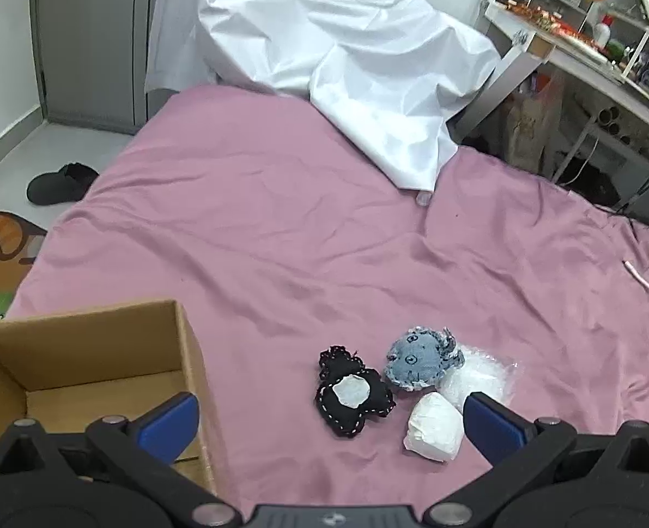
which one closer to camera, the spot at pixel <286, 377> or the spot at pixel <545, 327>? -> the spot at pixel <286, 377>
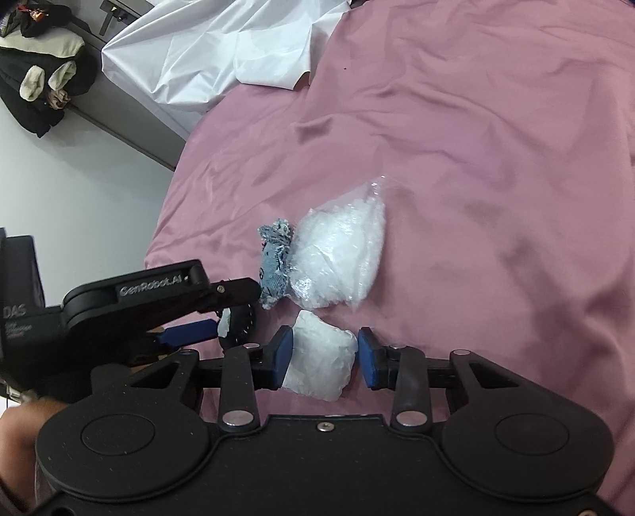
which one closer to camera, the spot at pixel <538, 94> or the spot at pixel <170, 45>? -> the spot at pixel <538, 94>
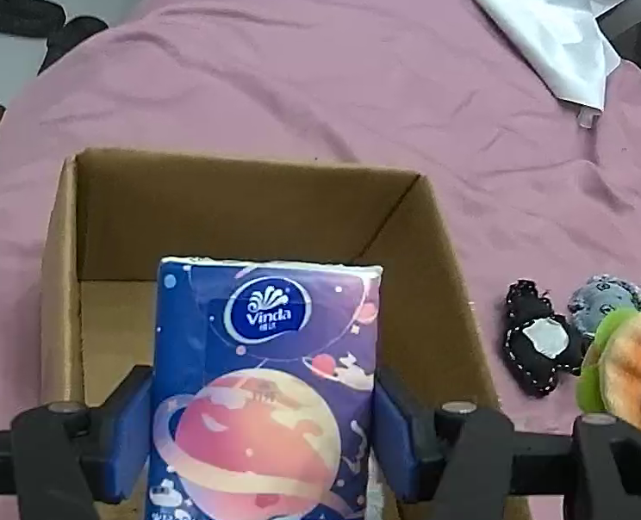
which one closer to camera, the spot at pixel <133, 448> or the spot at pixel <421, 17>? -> the spot at pixel <133, 448>
